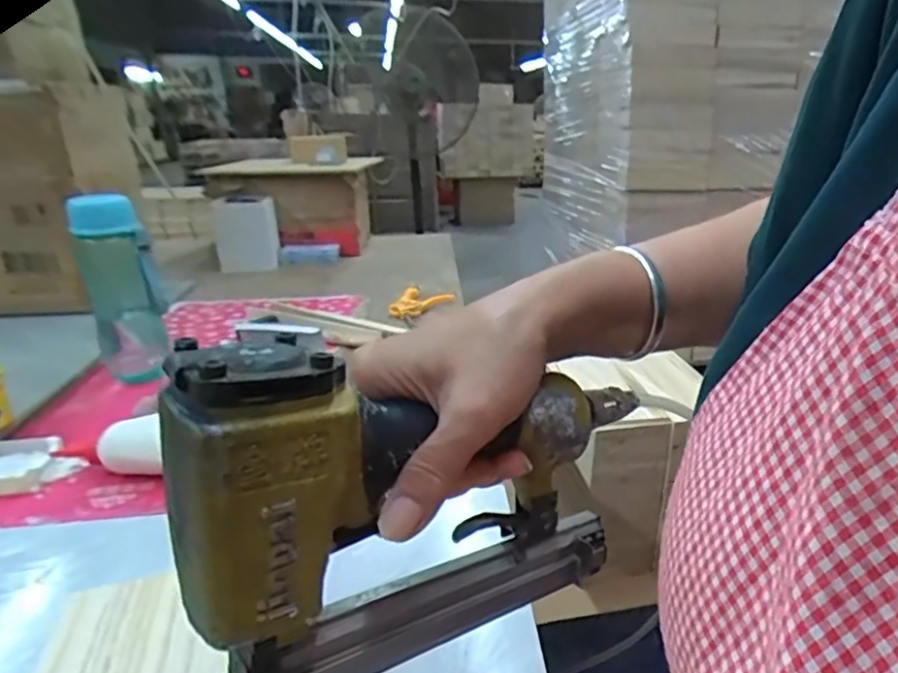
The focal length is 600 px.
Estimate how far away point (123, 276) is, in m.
0.73
